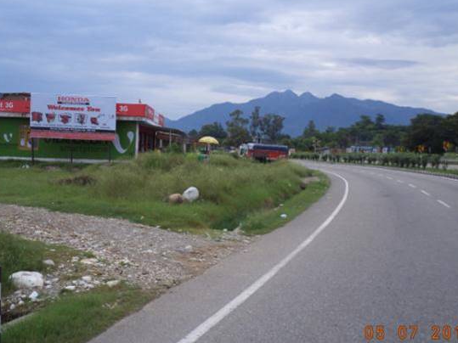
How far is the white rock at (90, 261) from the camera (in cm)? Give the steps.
Opposite edges: (79, 261), (99, 261)
Physical span ≈ 33.8 cm
Span in pixels = 99 - 79 = 20 px
Focal length ≈ 540 px
Distance = focal length * physical span / span in pixels = 540 * 33.8 / 20 = 912.6 cm
